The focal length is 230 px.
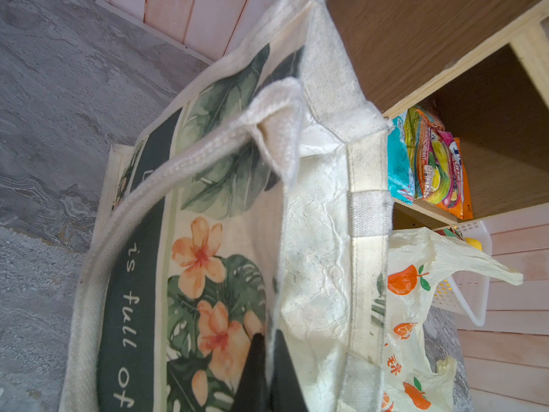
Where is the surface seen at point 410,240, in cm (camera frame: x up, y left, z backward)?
(-5.4, -22.3, -38.6)

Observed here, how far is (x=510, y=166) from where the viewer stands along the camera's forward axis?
35.6cm

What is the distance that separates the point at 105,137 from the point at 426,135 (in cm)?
42.9

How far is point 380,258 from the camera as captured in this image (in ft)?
0.593

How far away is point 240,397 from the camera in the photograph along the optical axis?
63mm

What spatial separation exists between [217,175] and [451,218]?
41.4 centimetres

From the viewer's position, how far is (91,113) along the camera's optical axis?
0.959ft

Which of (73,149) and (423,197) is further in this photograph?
(423,197)

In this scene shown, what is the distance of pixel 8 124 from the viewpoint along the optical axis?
24.3cm

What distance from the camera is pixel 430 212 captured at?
35.3 cm

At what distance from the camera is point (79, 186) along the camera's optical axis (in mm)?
261

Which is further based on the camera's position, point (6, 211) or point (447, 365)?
point (447, 365)

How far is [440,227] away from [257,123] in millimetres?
442

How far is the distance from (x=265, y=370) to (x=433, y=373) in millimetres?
601

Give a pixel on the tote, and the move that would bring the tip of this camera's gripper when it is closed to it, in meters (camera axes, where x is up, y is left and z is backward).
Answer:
[318,232], offset (0.034, -0.038, -0.085)

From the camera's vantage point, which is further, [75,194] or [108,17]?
[108,17]

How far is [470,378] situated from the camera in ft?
2.141

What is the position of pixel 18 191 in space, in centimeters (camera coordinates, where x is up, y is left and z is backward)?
(1.4, 26.7, -23.1)
